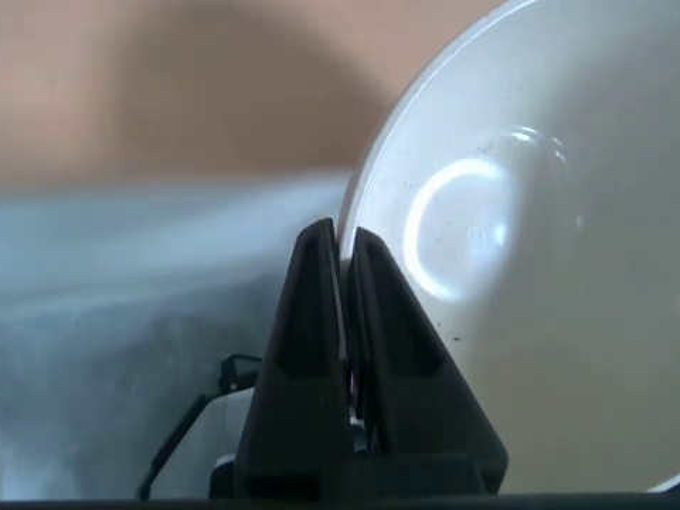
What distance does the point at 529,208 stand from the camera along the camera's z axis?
7.11 inches

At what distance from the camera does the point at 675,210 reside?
16.8 cm

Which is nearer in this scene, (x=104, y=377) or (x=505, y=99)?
(x=505, y=99)

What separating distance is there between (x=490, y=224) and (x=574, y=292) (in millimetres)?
42

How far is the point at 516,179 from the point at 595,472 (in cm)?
10.3

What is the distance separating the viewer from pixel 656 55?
5.60 inches

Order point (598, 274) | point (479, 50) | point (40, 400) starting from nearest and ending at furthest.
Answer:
point (479, 50) < point (598, 274) < point (40, 400)

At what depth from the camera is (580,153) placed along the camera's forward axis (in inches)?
6.76

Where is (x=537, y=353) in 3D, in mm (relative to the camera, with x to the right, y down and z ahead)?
(75, 37, 180)

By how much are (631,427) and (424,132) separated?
12.1cm

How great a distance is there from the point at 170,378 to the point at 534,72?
2.679 ft

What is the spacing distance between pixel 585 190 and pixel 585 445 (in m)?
0.090

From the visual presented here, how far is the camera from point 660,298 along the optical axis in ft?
0.565

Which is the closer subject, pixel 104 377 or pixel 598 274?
pixel 598 274

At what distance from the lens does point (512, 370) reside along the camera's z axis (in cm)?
17.7

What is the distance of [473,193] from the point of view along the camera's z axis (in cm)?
17.5

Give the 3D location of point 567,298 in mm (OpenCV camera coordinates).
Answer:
(87, 17, 183)

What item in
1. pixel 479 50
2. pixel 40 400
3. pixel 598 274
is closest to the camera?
pixel 479 50

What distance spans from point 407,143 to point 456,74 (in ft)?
0.078

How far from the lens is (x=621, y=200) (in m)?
0.175

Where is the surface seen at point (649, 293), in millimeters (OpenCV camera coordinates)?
(112, 14, 174)

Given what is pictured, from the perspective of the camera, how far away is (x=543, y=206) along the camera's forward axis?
0.592ft
